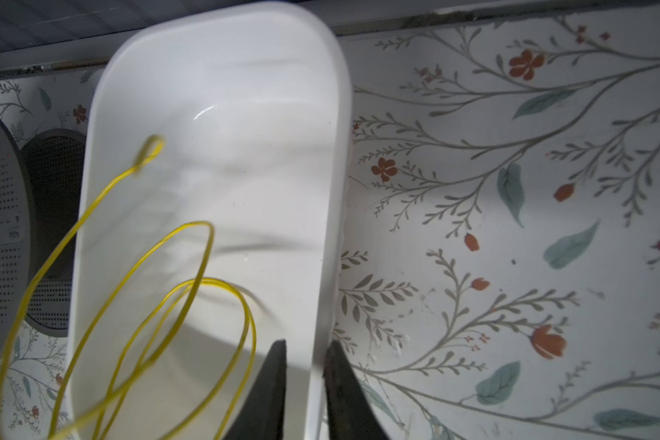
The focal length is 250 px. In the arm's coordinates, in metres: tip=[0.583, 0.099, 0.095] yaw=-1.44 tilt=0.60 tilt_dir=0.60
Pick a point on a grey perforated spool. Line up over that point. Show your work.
Grey perforated spool: at (53, 154)
Where the gripper would land: (308, 346)
Error right in the image ≈ -0.292 m
Error up in the image ≈ 0.118 m
Image right, in the arm's axes = (cos(yaw), sin(yaw)) = (cos(-1.44), sin(-1.44)) = (0.130, -0.991)
Image up, in the arm's axes = (-sin(yaw), cos(yaw)) = (0.991, 0.130)
Move = error right × image right + error up × image up = -0.292 × (0.130, -0.991) + 0.118 × (0.991, 0.130) = (0.079, 0.305) m
Target = tip + move = (0.583, 0.099) + (0.079, 0.305) = (0.662, 0.404) m
Length of the move = √(0.079² + 0.305²) = 0.315 m
Already lined up (within 0.02 m)? 0.315 ≥ 0.02, so no
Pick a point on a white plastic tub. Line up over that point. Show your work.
White plastic tub: at (232, 80)
Where the gripper would land: (308, 346)
Error right in the image ≈ -0.066 m
Error up in the image ≈ 0.140 m
Image right, in the arm's axes = (cos(yaw), sin(yaw)) = (cos(-1.44), sin(-1.44)) = (0.130, -0.991)
Image up, in the arm's axes = (-sin(yaw), cos(yaw)) = (0.991, 0.130)
Move = error right × image right + error up × image up = -0.066 × (0.130, -0.991) + 0.140 × (0.991, 0.130) = (0.130, 0.084) m
Target = tip + move = (0.583, 0.099) + (0.130, 0.084) = (0.713, 0.183) m
Length of the move = √(0.130² + 0.084²) = 0.155 m
Already lined up (within 0.02 m)? 0.155 ≥ 0.02, so no
